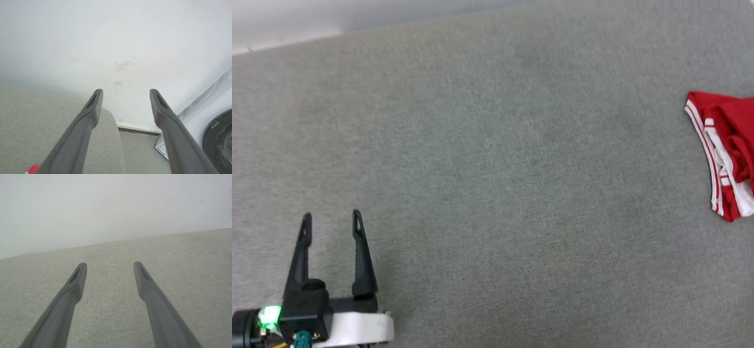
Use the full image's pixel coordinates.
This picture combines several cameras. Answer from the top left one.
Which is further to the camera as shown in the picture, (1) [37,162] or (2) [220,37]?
(2) [220,37]

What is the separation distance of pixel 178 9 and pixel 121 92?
424 mm

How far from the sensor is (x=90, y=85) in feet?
1.904

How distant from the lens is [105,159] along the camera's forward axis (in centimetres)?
28.7

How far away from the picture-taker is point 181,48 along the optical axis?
1.593 feet

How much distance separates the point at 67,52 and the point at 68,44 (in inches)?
1.23

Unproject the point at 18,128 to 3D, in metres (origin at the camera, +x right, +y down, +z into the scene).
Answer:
(-0.196, 0.084, 0.245)

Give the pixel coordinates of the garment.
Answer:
[33, 168]

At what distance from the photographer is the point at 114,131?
37.0cm

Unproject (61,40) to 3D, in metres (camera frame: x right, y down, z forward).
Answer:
(-0.198, -0.171, 0.437)

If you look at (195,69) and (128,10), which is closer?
(128,10)

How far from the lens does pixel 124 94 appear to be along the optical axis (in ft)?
2.091

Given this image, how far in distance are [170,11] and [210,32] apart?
0.666 feet

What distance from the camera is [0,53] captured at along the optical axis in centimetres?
44.6

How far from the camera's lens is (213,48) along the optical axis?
0.482 meters

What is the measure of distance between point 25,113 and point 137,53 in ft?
1.371

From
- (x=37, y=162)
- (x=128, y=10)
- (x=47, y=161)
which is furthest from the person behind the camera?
(x=128, y=10)

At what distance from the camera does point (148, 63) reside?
1.720 ft
